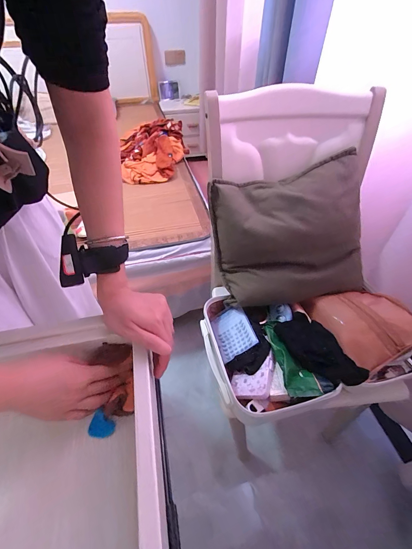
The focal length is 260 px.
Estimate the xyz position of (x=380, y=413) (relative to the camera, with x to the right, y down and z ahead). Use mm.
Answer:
(572, 456, 884)

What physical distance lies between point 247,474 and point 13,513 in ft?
2.340

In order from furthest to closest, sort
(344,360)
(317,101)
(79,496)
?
(317,101) → (344,360) → (79,496)

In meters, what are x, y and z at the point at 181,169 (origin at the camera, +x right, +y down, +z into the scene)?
(-0.124, -0.522, 1.311)

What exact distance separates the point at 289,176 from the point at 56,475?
713 mm

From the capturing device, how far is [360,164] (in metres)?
0.635

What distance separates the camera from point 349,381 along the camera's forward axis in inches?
20.56

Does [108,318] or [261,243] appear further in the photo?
[261,243]

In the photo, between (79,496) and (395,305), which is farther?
(395,305)

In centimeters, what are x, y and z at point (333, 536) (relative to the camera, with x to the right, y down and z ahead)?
(34.9, 71.9, 73.4)

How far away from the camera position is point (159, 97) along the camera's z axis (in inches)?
86.22

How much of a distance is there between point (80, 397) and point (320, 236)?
0.578 meters

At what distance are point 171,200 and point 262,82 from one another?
2.020ft

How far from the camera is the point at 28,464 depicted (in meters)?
0.345

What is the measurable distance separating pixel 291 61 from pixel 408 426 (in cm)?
120.0

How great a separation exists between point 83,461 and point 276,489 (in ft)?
2.361

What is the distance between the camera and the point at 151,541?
22.8cm

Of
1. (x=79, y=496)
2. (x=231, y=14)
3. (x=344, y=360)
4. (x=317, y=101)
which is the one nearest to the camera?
(x=79, y=496)

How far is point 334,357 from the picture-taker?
0.559 metres

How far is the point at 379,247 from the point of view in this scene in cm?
75.9

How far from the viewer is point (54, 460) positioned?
13.78 inches

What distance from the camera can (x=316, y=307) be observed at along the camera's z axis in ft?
2.158
